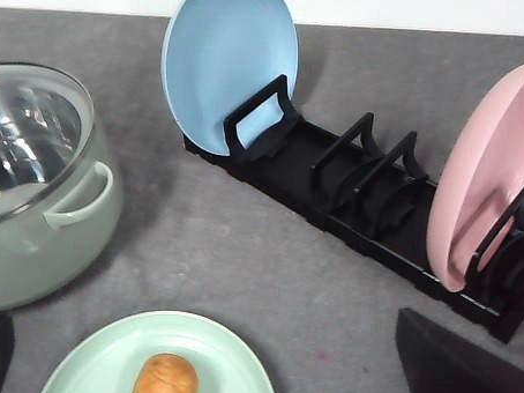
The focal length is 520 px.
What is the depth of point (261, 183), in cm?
59.1
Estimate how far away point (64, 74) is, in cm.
54.7
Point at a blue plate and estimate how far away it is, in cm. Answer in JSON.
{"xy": [230, 38], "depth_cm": 59.7}
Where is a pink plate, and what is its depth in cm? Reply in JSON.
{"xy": [499, 150], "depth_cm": 47.0}
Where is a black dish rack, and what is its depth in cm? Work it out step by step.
Pixel: (316, 183)
Endpoints: (346, 242), (413, 132)
Span in the image = √((413 - 346)² + (242 - 132)²) = 129 px
Physical span ≈ 12.9 cm
Depth = focal length × physical span / span in the image = 520 × 12.9 / 129 = 52.0 cm
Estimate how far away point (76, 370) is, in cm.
46.0
